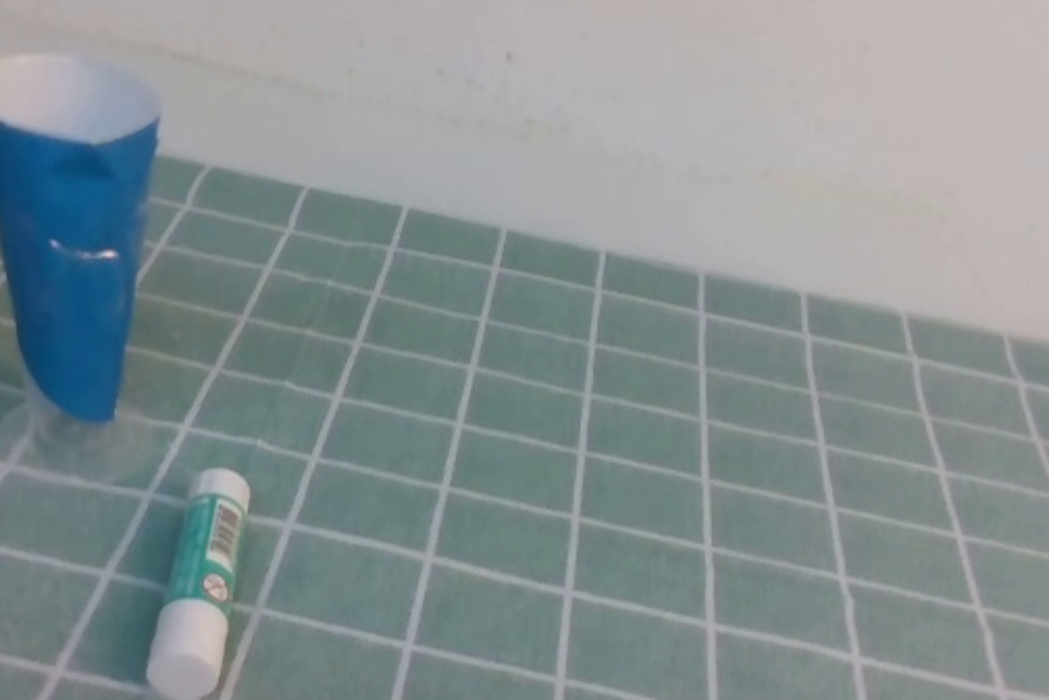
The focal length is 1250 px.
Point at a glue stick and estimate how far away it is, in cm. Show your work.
Pixel: (184, 667)
Opposite edges: (171, 579), (231, 591)
Size in the image = sqrt((231 - 171)^2 + (591 - 579)^2) = 61 px
True size ≈ 1.8 cm
Depth = focal length * true size / size in the image = 1250 * 1.8 / 61 = 36.9 cm
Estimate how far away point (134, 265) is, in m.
0.395
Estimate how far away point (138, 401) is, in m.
0.462
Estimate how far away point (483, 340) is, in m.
0.530
